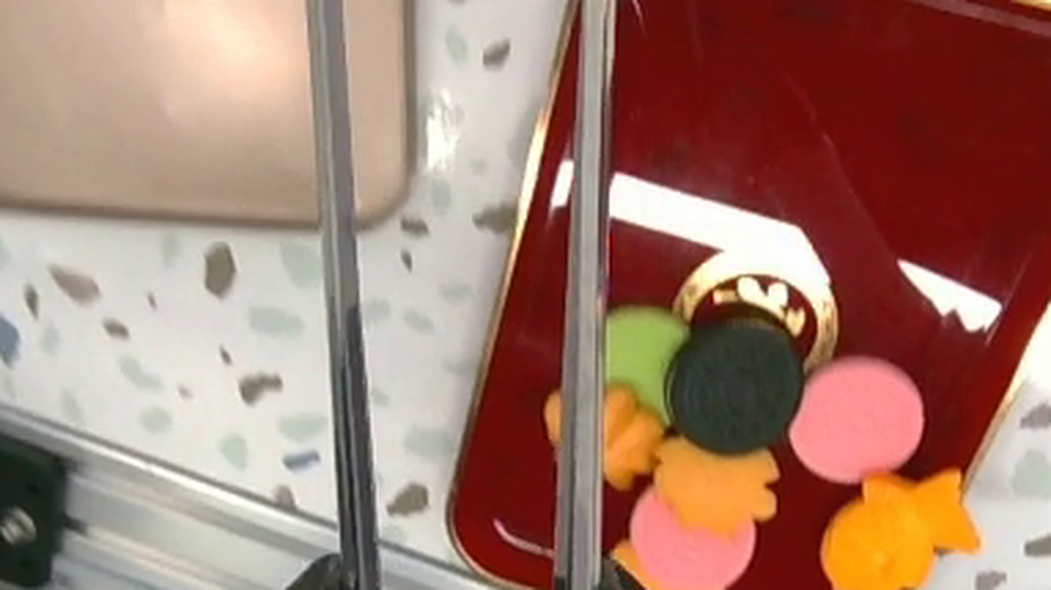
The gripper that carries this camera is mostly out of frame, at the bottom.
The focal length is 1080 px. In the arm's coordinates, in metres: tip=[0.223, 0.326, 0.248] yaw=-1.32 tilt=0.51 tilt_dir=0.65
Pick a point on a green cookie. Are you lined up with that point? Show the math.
Green cookie: pixel (646, 336)
Spot straight below the gripper: (632, 236)
Offset right in the picture ≈ 0.007 m
Offset up in the picture ≈ -0.032 m
Picture right, in the arm's axes = (cos(yaw), sin(yaw)) = (cos(-1.32), sin(-1.32)) = (0.248, -0.969)
Picture up, in the arm's axes = (-sin(yaw), cos(yaw)) = (0.969, 0.248)
Move = offset right × picture right + offset up × picture up = 0.007 × (0.248, -0.969) + (-0.032) × (0.969, 0.248) = (-0.029, -0.015) m
New position = tip + move = (0.223, 0.326) + (-0.029, -0.015) = (0.194, 0.311) m
Length of the move = √((-0.029)² + (-0.015)²) = 0.033 m
Lined up (within 0.02 m)? 0.033 ≥ 0.02, so no
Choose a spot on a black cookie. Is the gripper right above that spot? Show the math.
Black cookie: pixel (739, 369)
Spot straight below the gripper: (632, 236)
Offset right in the picture ≈ 0.039 m
Offset up in the picture ≈ -0.039 m
Picture right, in the arm's axes = (cos(yaw), sin(yaw)) = (cos(-1.32), sin(-1.32)) = (0.248, -0.969)
Picture up, in the arm's axes = (-sin(yaw), cos(yaw)) = (0.969, 0.248)
Move = offset right × picture right + offset up × picture up = 0.039 × (0.248, -0.969) + (-0.039) × (0.969, 0.248) = (-0.028, -0.047) m
New position = tip + move = (0.223, 0.326) + (-0.028, -0.047) = (0.195, 0.279) m
Length of the move = √((-0.028)² + (-0.047)²) = 0.055 m
Lined up (within 0.02 m)? 0.055 ≥ 0.02, so no
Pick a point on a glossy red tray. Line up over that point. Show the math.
Glossy red tray: pixel (928, 116)
Spot straight below the gripper: (632, 236)
Offset right in the picture ≈ 0.088 m
Offset up in the picture ≈ 0.041 m
Picture right, in the arm's axes = (cos(yaw), sin(yaw)) = (cos(-1.32), sin(-1.32)) = (0.248, -0.969)
Picture up, in the arm's axes = (-sin(yaw), cos(yaw)) = (0.969, 0.248)
Move = offset right × picture right + offset up × picture up = 0.088 × (0.248, -0.969) + 0.041 × (0.969, 0.248) = (0.062, -0.075) m
New position = tip + move = (0.223, 0.326) + (0.062, -0.075) = (0.285, 0.251) m
Length of the move = √(0.062² + (-0.075)²) = 0.097 m
Already lined up (within 0.02 m)? 0.097 ≥ 0.02, so no
